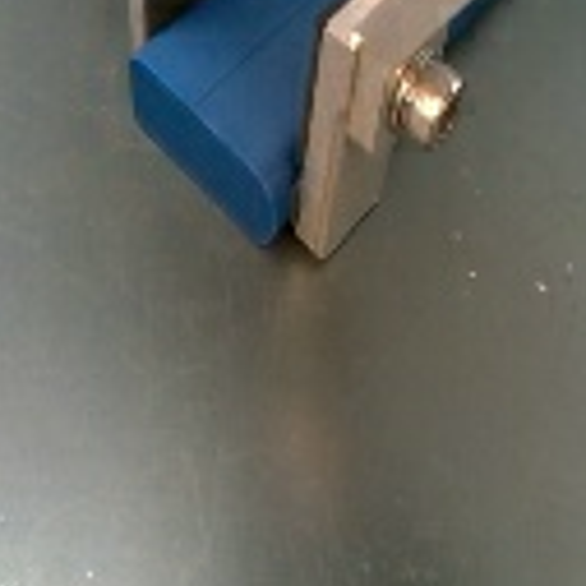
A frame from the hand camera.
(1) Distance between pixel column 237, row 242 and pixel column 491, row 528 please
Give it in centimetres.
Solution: 5.8 cm
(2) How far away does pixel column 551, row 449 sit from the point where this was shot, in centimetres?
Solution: 12.9 cm
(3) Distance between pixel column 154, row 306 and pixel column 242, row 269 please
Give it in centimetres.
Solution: 1.8 cm
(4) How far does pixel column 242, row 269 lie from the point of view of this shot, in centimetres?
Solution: 13.7 cm
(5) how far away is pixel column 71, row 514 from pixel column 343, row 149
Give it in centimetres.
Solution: 6.3 cm
